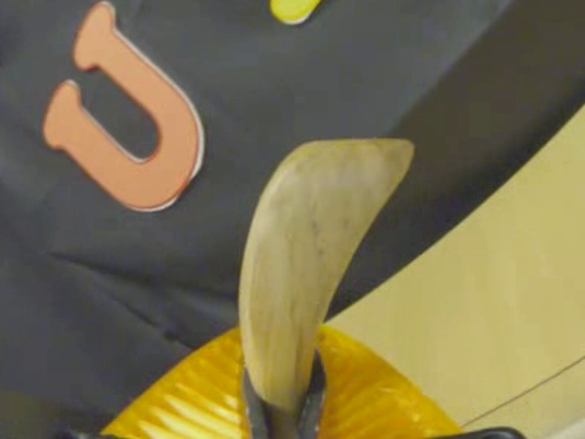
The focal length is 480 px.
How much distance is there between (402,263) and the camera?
0.783 metres

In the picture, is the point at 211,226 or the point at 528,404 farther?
the point at 211,226

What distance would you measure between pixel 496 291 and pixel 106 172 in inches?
26.41

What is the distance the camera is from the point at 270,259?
0.336ft

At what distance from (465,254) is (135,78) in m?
0.551

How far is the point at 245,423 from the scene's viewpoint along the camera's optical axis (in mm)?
96

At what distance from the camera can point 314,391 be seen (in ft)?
0.356

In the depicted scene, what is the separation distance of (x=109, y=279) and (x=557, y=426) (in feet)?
3.041

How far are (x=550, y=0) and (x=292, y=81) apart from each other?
1.119ft

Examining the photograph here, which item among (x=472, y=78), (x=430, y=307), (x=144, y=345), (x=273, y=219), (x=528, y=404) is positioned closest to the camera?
(x=273, y=219)

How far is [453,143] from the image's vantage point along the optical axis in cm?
59.7

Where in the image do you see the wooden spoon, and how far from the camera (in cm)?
(302,262), 10.3 cm

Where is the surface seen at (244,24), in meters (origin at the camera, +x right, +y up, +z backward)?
(-0.060, 0.277, -0.558)

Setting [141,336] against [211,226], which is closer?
[211,226]

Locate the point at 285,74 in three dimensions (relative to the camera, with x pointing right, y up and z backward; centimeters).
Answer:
(-0.8, 21.0, -59.0)

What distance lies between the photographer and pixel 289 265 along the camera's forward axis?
10.3 centimetres

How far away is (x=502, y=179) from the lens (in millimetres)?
627

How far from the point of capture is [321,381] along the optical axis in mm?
112
